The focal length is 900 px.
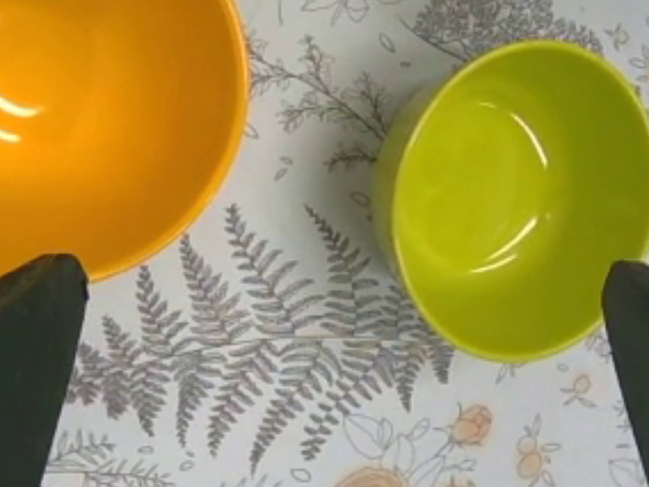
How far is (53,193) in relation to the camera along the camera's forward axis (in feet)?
0.86

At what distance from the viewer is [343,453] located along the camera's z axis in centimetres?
35.8

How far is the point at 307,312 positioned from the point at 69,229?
4.34 inches

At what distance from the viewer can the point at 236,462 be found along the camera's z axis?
0.34 meters

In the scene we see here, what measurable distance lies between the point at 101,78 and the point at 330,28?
9.1cm

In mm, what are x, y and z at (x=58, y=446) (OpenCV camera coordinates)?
(-90, 69, 313)

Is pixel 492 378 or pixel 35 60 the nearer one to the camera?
pixel 35 60

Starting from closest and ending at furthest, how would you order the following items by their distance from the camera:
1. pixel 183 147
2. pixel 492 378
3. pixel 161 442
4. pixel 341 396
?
pixel 183 147
pixel 161 442
pixel 341 396
pixel 492 378

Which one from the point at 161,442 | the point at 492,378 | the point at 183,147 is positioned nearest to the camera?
the point at 183,147

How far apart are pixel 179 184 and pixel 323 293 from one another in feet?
0.33

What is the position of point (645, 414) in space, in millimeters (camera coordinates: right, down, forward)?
(47, 25, 133)

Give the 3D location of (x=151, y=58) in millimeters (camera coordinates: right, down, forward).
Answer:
(-51, -55, 263)

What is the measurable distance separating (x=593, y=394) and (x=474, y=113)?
0.485 feet

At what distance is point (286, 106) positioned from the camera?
32.0 cm

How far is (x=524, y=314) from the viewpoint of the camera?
13.36 inches

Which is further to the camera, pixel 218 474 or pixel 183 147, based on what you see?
pixel 218 474

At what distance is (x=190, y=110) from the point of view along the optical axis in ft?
0.85

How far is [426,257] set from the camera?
34.4 centimetres

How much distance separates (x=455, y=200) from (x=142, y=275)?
0.12 m

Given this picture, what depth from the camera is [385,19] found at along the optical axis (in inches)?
12.91

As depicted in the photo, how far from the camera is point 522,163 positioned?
0.35 m
